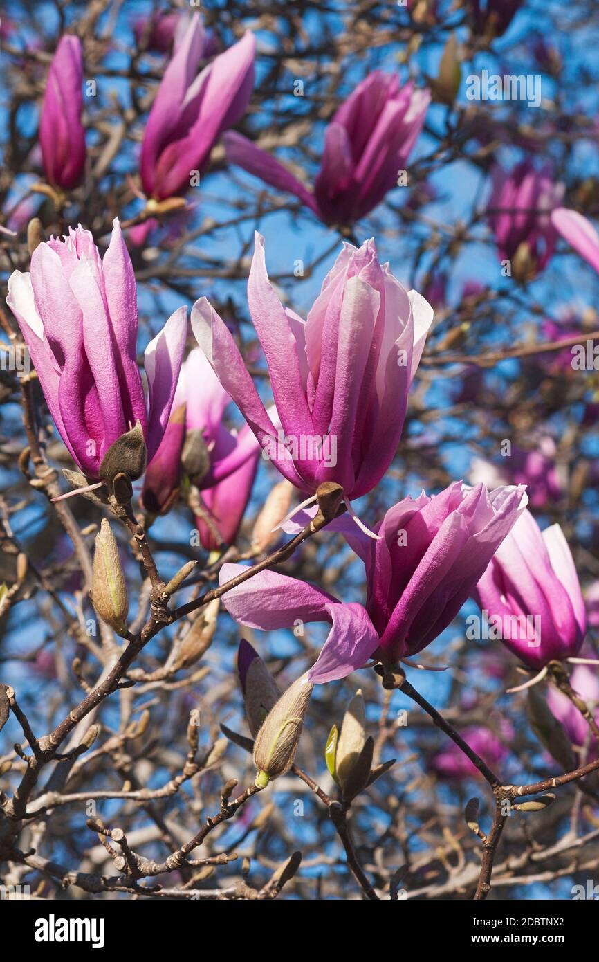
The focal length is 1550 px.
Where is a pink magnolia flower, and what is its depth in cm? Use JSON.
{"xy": [393, 576], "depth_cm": 50.3}
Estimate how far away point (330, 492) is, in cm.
47.2
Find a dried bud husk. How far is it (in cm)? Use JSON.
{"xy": [108, 581], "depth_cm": 50.0}
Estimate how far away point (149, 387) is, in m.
0.514
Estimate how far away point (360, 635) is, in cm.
48.3
